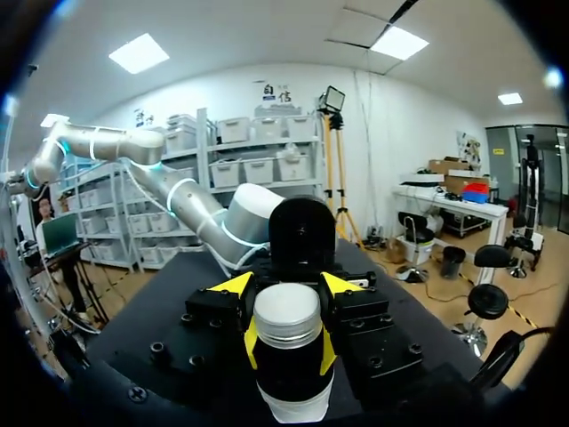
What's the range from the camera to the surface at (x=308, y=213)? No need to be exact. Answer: 19 centimeters.
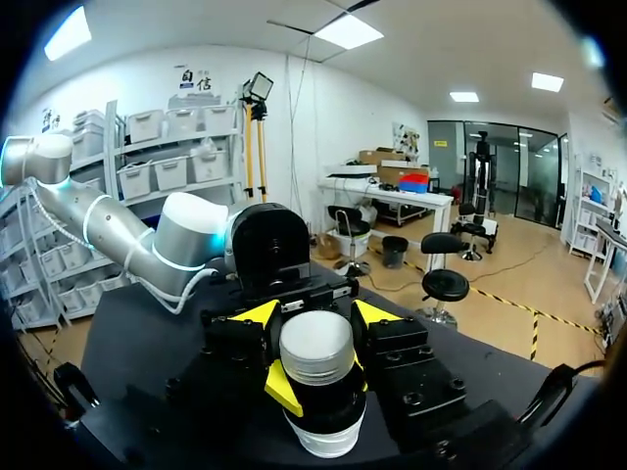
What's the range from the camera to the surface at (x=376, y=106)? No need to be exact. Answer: 313 centimeters.
